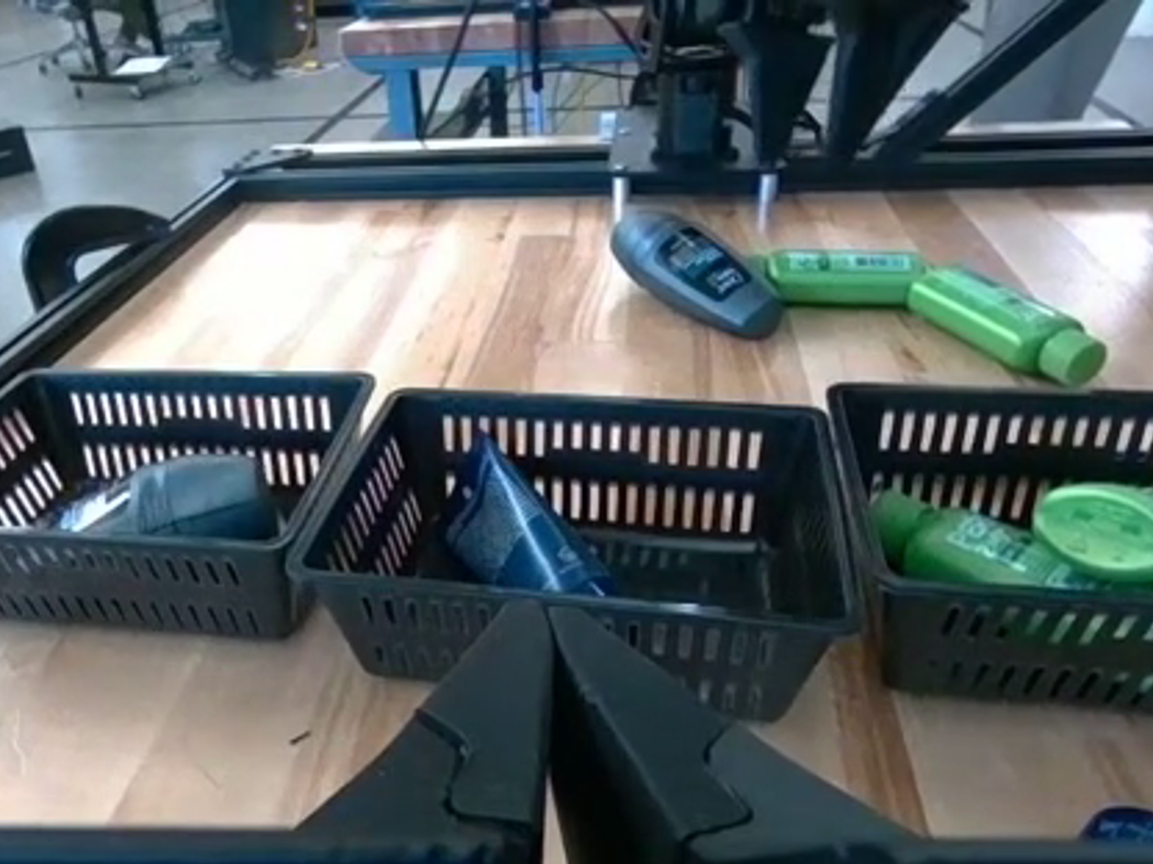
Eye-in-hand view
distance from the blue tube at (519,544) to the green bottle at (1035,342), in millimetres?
287

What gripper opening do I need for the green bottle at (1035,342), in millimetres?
35

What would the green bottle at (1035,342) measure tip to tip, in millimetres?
98

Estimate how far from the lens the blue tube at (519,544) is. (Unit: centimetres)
30.2

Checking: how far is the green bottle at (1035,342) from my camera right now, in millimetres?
416

